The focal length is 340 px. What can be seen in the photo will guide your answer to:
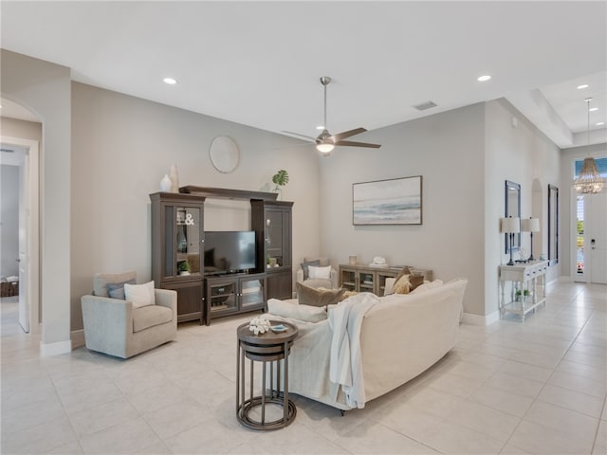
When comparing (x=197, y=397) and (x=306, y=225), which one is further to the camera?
(x=306, y=225)

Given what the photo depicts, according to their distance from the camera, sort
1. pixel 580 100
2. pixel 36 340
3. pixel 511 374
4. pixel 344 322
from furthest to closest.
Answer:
1. pixel 580 100
2. pixel 36 340
3. pixel 511 374
4. pixel 344 322

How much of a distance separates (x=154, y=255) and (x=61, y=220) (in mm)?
1241

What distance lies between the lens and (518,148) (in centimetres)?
617

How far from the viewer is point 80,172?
4.34 meters

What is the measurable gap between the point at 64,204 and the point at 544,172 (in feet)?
29.3

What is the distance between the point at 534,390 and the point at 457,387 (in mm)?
652

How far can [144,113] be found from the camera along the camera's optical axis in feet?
16.1

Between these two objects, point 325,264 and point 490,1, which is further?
point 325,264

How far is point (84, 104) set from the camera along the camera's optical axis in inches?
172

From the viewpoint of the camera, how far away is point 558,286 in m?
8.11

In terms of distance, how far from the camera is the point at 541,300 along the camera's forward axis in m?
5.87

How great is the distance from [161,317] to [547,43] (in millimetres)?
5024

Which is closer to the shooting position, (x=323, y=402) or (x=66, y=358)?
(x=323, y=402)

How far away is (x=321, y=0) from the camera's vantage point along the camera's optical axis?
2719 millimetres

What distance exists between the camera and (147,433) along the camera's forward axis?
2.38 m

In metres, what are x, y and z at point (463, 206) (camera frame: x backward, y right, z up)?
(-5.22, 2.42, 0.32)

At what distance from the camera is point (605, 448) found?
7.24ft

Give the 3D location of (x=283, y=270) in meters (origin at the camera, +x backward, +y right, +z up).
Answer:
(-6.07, -0.36, -0.76)

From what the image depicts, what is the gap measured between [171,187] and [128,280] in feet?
4.46

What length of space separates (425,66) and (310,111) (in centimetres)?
192

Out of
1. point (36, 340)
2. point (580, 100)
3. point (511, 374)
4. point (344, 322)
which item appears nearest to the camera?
point (344, 322)

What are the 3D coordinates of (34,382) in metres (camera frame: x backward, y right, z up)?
(-3.16, -2.47, -1.43)
